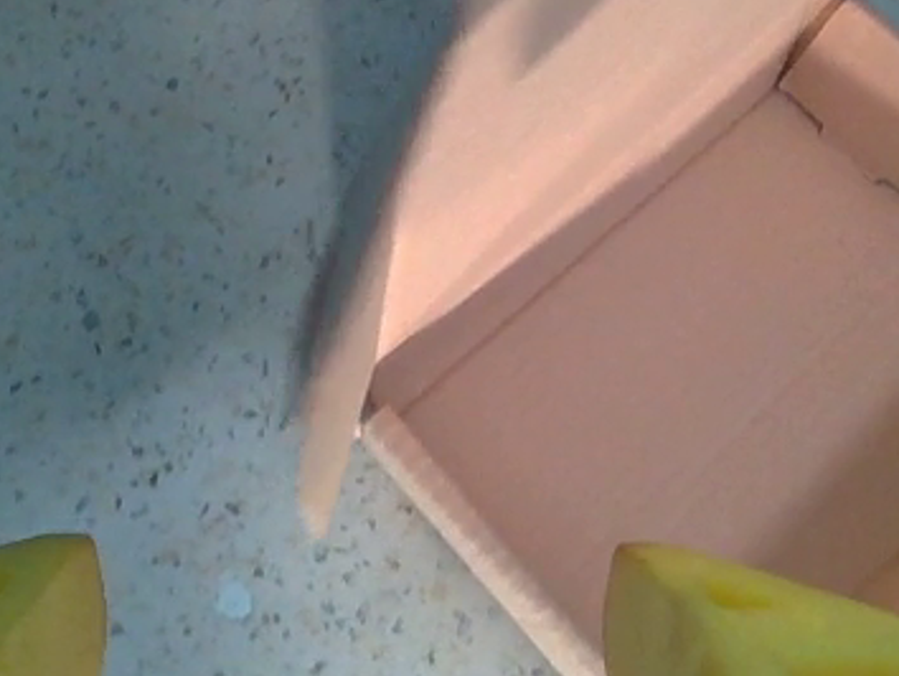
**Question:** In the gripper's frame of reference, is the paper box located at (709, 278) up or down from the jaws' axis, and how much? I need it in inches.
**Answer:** Down by 1.9 inches

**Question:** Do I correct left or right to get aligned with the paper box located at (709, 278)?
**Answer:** Right

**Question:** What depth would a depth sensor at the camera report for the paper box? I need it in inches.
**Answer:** About 9.6 inches

